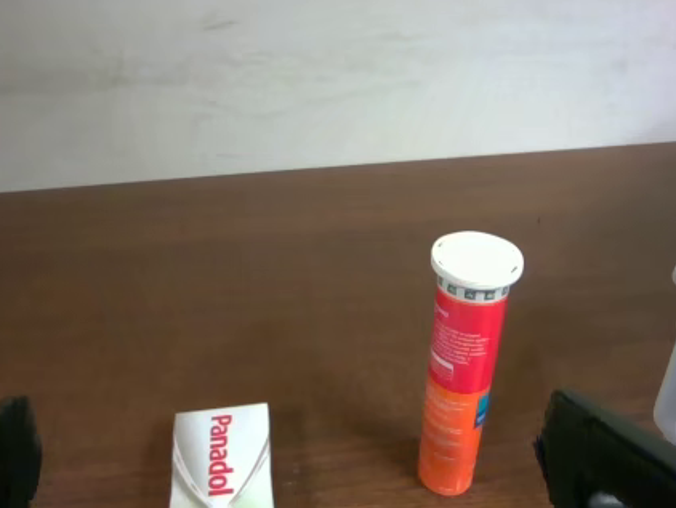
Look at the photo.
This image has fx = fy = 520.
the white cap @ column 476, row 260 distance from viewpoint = 200 mm.
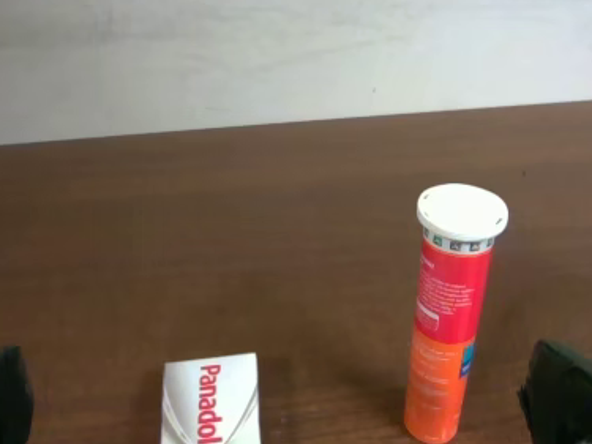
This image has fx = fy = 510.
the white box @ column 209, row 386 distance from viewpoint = 262 mm.
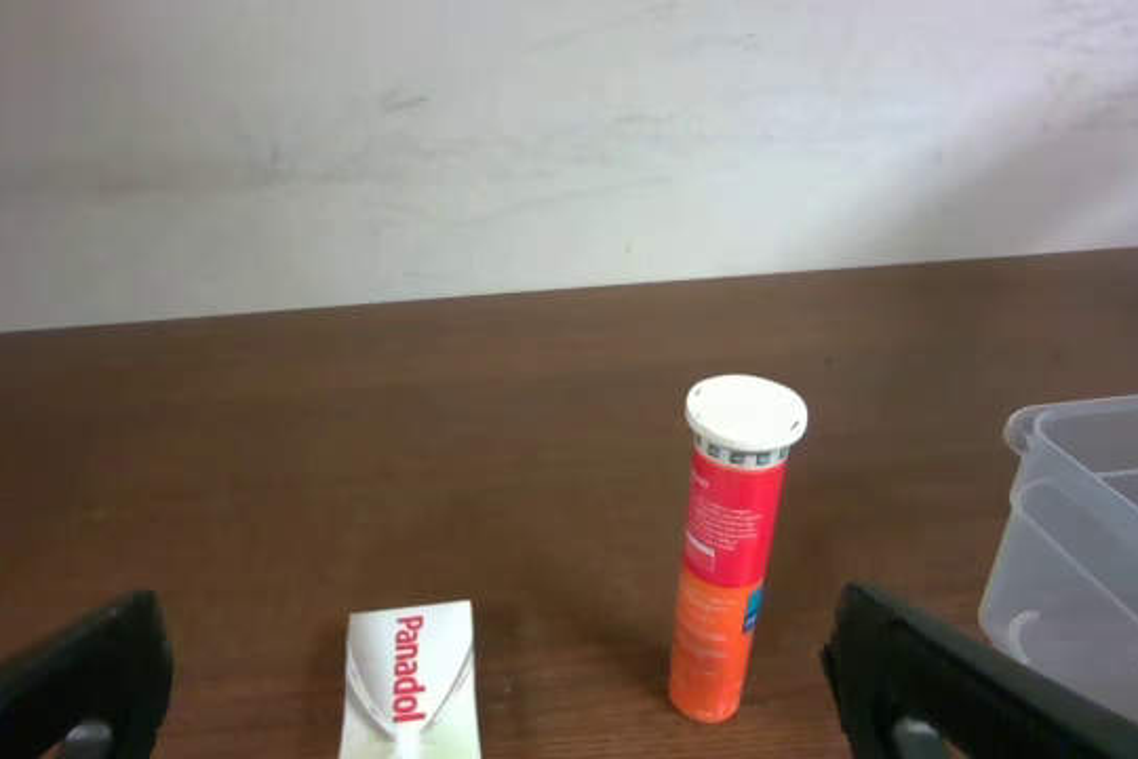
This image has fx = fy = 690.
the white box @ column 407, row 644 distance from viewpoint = 262 mm.
